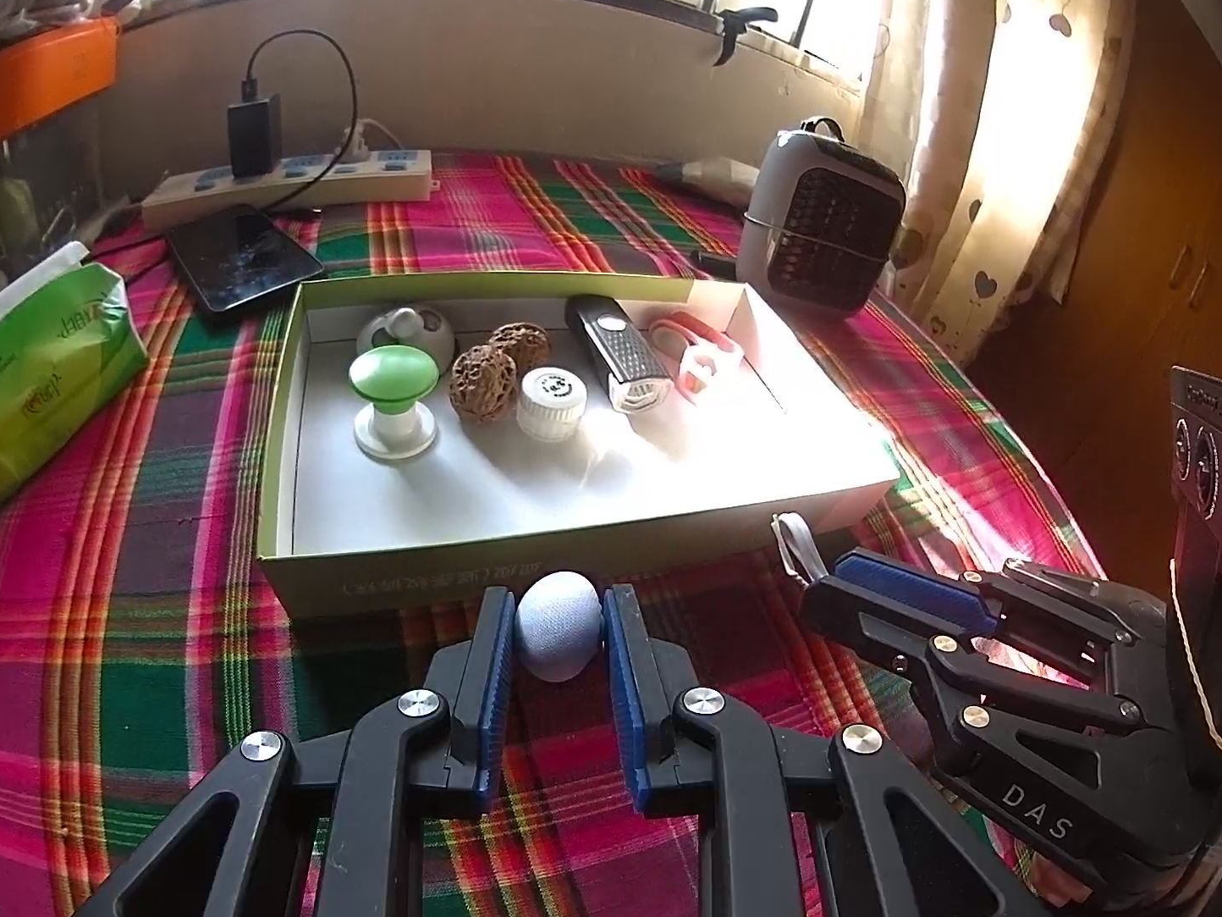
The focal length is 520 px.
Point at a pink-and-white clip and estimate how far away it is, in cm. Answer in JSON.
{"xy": [698, 351], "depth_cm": 24.8}
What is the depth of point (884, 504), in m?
0.23
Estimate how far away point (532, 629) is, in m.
0.11
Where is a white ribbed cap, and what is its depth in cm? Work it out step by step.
Position in the image: (552, 402)
Edge pixels: (541, 442), (560, 368)
Apparent size = sqrt((560 - 541)^2 + (442 - 368)^2) = 76 px
Actual size ≈ 3.2 cm
Depth = focal length * actual size / apparent size = 520 * 3.2 / 76 = 21.9 cm
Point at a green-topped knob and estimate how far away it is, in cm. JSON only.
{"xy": [393, 398], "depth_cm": 17.2}
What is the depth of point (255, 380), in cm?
20.8
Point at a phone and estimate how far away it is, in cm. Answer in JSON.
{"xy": [245, 267], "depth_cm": 25.5}
